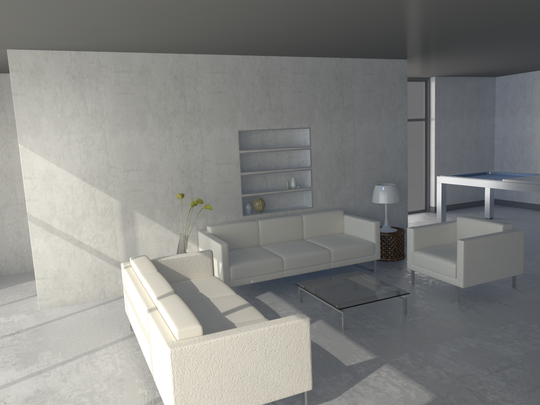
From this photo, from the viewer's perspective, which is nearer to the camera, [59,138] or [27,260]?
[59,138]

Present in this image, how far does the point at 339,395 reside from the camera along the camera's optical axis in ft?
9.49

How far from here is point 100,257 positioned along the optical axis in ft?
15.9

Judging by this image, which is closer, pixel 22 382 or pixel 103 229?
pixel 22 382

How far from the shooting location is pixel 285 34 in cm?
422

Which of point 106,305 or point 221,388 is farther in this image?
point 106,305

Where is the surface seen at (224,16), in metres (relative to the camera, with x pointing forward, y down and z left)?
(3.48, -1.38, 0.34)

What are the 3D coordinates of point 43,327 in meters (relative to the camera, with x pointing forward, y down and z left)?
(4.20, 1.12, 2.03)

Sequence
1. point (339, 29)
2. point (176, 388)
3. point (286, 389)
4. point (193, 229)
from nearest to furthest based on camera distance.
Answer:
point (176, 388) < point (286, 389) < point (339, 29) < point (193, 229)

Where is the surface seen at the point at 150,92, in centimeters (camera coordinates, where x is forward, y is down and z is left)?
(485, -115, 124)

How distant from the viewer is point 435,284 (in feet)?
15.9

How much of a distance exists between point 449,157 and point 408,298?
16.8ft

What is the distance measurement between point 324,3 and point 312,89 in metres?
2.36

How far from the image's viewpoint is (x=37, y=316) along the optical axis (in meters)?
4.48

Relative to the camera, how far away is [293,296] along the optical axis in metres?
4.69

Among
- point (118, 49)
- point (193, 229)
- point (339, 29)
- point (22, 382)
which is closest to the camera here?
point (22, 382)

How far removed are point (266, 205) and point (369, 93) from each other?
1.96 metres

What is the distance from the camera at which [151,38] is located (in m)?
4.11

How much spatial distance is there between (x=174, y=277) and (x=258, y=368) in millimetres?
1792

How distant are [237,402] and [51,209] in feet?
9.99

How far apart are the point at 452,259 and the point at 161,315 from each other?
2853 millimetres

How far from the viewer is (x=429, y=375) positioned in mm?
3080

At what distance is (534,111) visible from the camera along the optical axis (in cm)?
842
